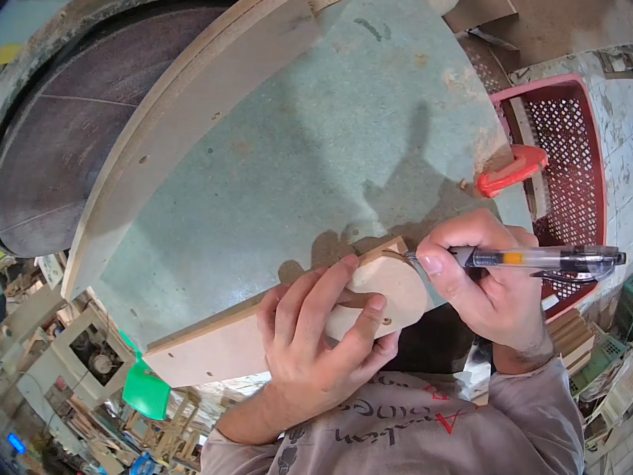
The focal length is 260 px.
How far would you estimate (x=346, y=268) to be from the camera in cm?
16.4

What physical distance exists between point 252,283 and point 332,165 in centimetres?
11.5

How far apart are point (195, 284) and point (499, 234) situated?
0.777 ft

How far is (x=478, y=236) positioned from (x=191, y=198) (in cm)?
19.6

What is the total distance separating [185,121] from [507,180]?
0.226 m

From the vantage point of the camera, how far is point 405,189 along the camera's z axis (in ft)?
0.531

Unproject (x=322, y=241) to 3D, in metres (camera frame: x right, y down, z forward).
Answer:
(0.004, 0.003, 0.184)

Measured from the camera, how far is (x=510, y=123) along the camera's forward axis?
569 millimetres

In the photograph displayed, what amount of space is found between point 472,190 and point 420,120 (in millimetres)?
60

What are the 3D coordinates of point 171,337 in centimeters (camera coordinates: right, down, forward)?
(-17.6, 12.1, 26.1)

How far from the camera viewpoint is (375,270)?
0.553ft

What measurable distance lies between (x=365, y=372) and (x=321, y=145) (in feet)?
0.561

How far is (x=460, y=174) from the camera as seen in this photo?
15.0 cm

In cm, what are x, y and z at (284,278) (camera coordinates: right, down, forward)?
(-2.5, 3.2, 20.0)

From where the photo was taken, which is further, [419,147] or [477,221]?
[419,147]

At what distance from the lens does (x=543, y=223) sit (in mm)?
672

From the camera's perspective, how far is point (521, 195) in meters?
0.147

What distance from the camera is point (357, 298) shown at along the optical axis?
179 mm

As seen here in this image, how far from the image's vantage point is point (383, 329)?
0.615 feet
